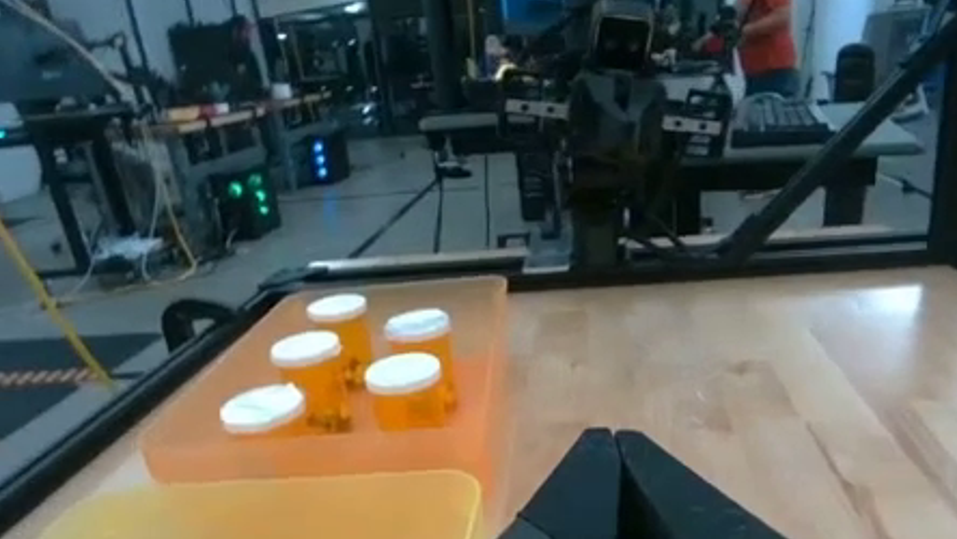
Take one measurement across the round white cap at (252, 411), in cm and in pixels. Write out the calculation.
Real size ≈ 4.4 cm
Edges: (222, 422), (303, 395)
Size in pixels = √((303 − 222)² + (422 − 395)²) = 85 px
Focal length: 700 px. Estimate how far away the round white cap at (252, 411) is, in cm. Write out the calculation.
Distance from the camera = focal length × real size ÷ size in pixels = 700 × 4.4 ÷ 85 = 36.2 cm
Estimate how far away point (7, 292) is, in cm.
395.9
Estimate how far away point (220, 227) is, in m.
4.496
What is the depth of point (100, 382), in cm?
268.2
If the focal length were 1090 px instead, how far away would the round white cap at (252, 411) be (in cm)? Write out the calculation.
Distance from the camera = focal length × real size ÷ size in pixels = 1090 × 4.4 ÷ 85 = 56.4 cm
